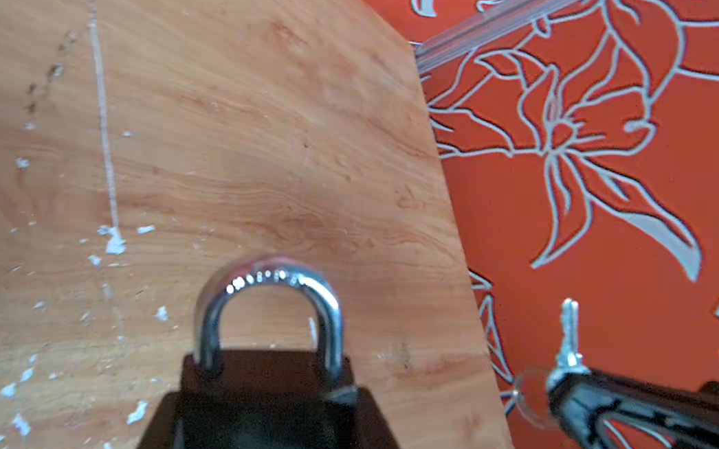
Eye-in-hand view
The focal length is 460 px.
> Compute the depth of the spot at pixel (197, 106) in camera coordinates. Report lengths in mm. Tell me briefly.
About 296 mm from the camera.
> Compute the depth of the spot at pixel (706, 87) in camera coordinates. Report lengths in mm. Tell me briefly.
About 656 mm from the camera.
> Compute the depth of the spot at pixel (335, 389) in camera coordinates. Report lengths in mm. Tell me briefly.
About 88 mm from the camera.
> Compute the depth of the spot at pixel (174, 8) in camera coordinates. Report lengths in mm. Tell me briefly.
About 296 mm from the camera.
